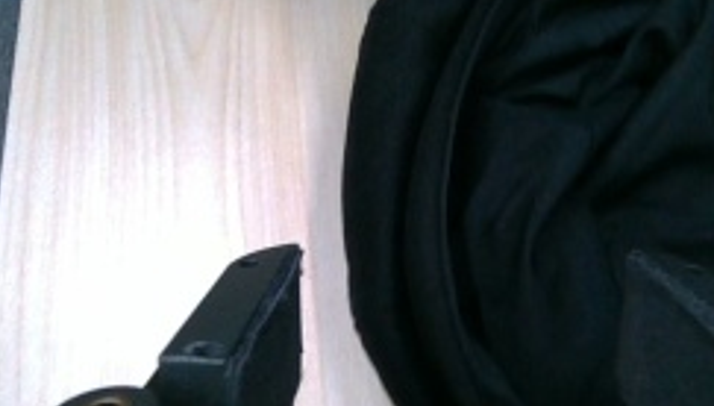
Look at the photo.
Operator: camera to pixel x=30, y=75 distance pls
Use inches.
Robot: 9.8 in
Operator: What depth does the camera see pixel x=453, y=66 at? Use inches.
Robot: 7.3 in
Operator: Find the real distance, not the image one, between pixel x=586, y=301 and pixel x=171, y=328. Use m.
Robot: 0.127 m
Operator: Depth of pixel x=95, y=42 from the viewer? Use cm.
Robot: 25.8 cm
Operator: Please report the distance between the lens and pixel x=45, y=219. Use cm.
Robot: 22.3 cm
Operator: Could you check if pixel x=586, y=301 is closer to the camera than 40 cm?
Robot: yes
